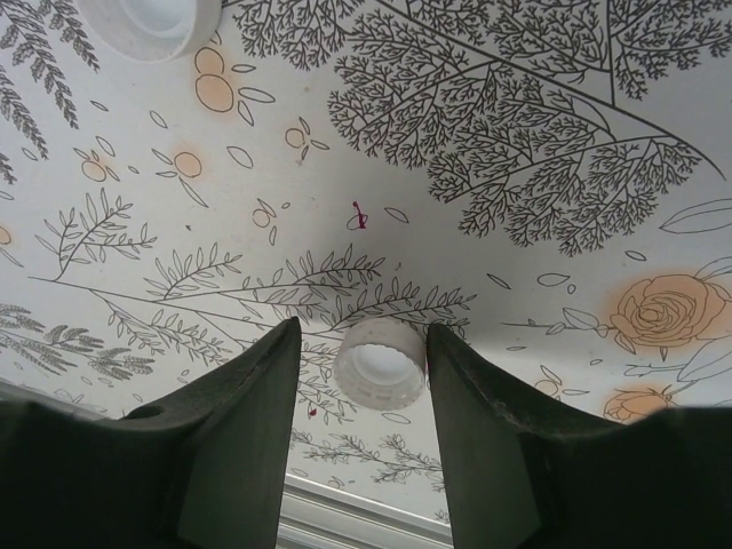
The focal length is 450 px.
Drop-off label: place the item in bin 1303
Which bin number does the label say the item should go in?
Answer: Bin 1303
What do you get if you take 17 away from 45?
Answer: 28
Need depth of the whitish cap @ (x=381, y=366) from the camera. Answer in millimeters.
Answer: 141
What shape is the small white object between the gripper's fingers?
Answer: Round and ring-like
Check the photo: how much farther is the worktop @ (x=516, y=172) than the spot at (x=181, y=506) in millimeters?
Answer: 57
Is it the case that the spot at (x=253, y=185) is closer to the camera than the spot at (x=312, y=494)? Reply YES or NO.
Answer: YES
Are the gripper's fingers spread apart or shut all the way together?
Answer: The fingers are spread apart, with a gap between them.
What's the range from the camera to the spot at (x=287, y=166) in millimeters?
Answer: 128
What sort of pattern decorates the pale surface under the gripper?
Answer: Line-drawn plants and flowers
